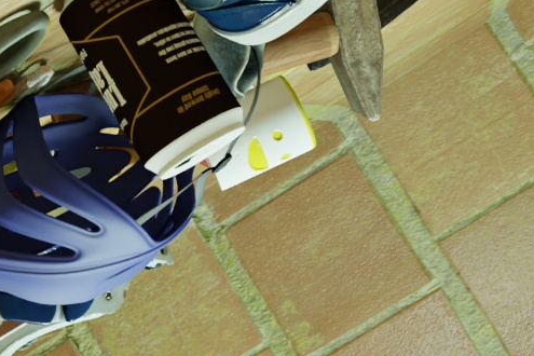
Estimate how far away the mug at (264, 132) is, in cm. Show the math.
Edge pixels: (214, 175), (312, 129)
True size ≈ 11.1 cm
Size in the image = √((312 − 214)² + (175 − 129)²) = 108 px
Focal length ≈ 990 px
Depth = focal length × true size ÷ size in the image = 990 × 11.1 ÷ 108 = 101.8 cm
